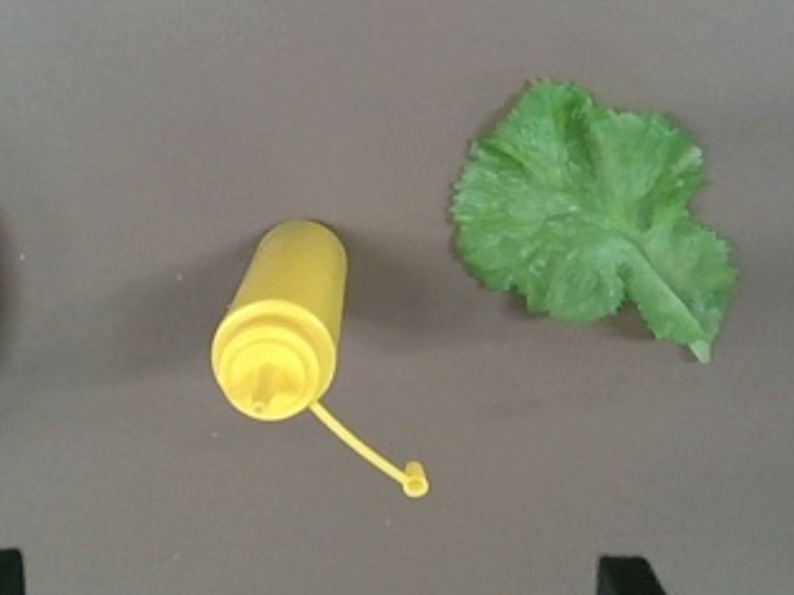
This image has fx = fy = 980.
**Question:** Which side of the yellow squeeze bottle at <273, 351> is the lettuce leaf at <570, 205> on in the image, left or right?
**Answer:** Right.

**Question:** Which vertical direction in the frame gets the yellow squeeze bottle at <273, 351> over to the lettuce leaf at <570, 205>?
**Answer:** Up.

**Question:** is the lettuce leaf at <570, 205> less than 10 cm across
True or false?
**Answer:** False.

